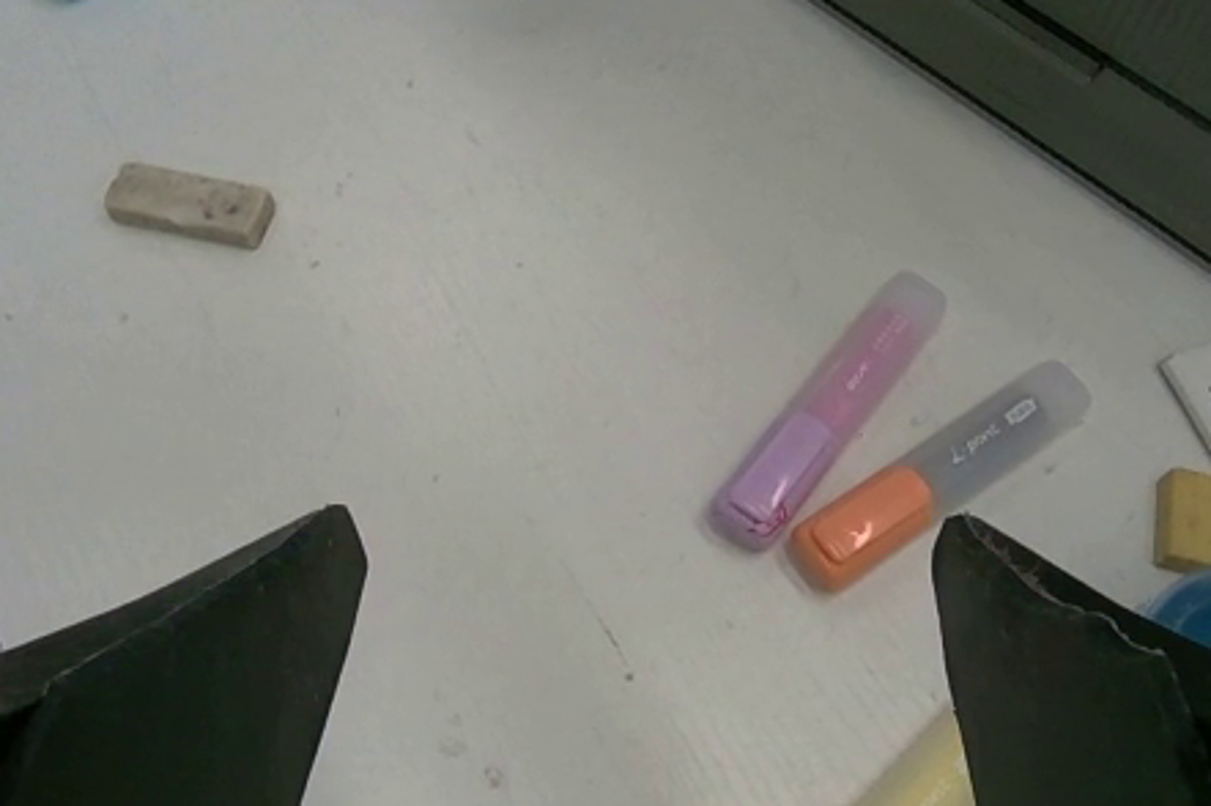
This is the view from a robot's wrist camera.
- In pixel coordinates, is x of the small tan rectangular eraser located at (217, 212) minus x of the pink cylindrical plastic highlighter located at (864, 365) negative or positive?
- Negative.
- If each half of the frame held a separate inventory, which half's inventory, right or left, would contain the drawer box located at (1039, 78)?
- Right.
- If you rotated the image a full 360 degrees, which side of the small tan rectangular eraser located at (217, 212) would the pink cylindrical plastic highlighter located at (864, 365) be on, left or right?
- Right.
